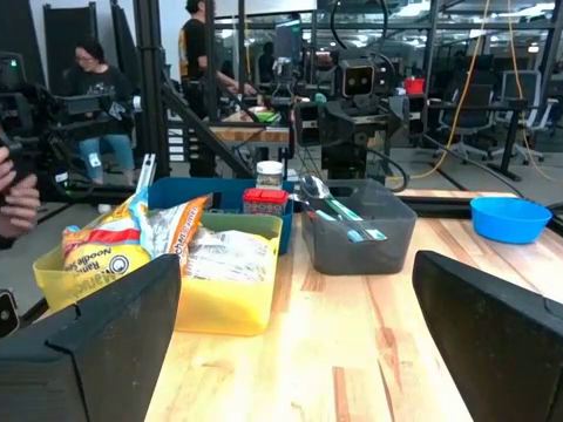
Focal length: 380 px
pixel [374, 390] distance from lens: 332 millimeters
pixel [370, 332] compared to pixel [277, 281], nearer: pixel [370, 332]
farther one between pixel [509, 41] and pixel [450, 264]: pixel [509, 41]
